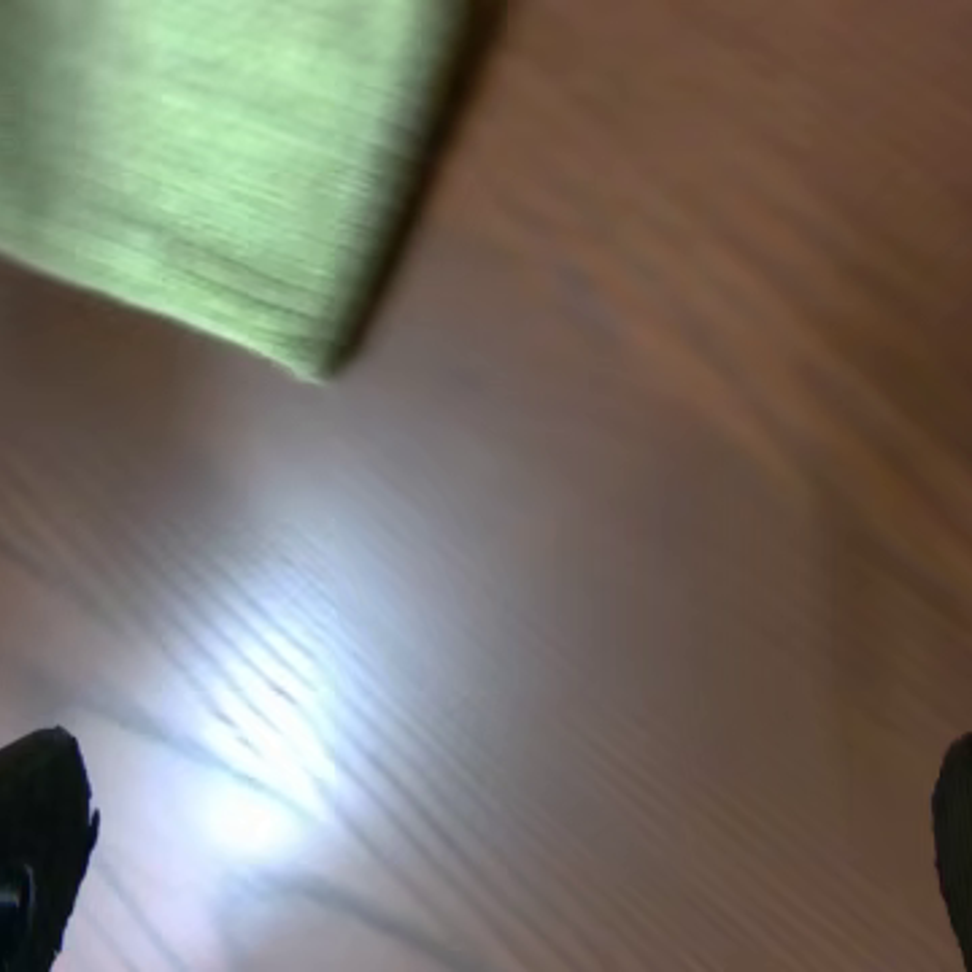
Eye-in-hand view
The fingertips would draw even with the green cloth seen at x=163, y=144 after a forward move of 8 in.
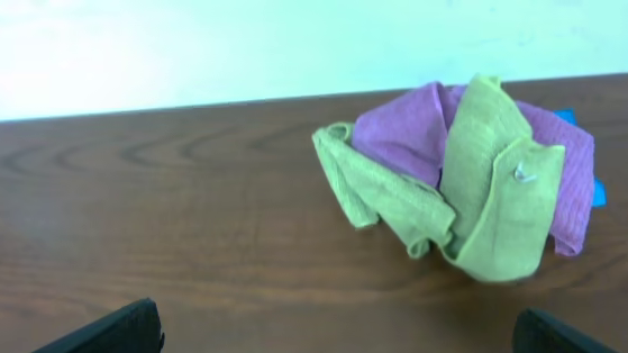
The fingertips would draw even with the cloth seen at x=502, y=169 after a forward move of 10 in.
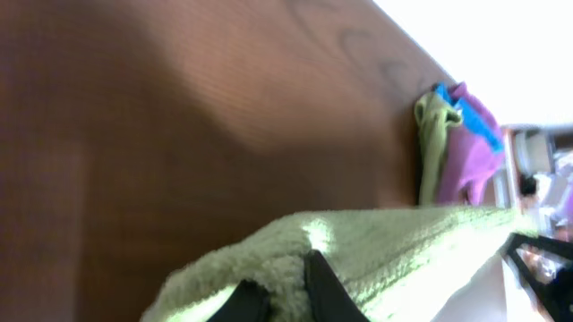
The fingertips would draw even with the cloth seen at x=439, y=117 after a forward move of 14 in.
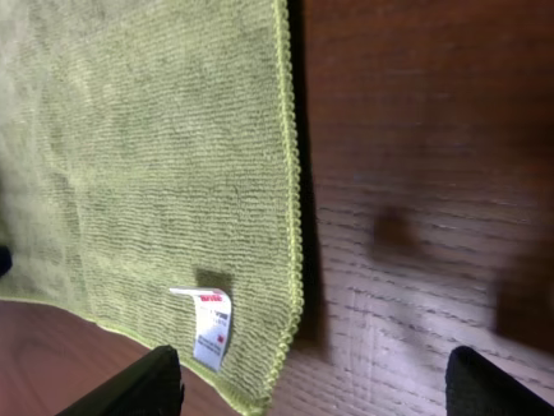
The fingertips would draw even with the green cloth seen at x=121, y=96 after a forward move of 4 in.
